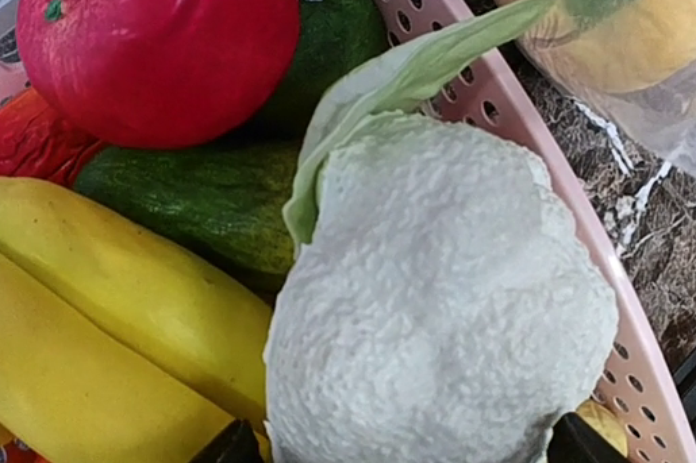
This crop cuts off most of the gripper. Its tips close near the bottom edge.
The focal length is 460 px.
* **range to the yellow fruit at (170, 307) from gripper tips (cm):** 6
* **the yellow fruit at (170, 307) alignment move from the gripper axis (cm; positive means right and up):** (-6, 2)
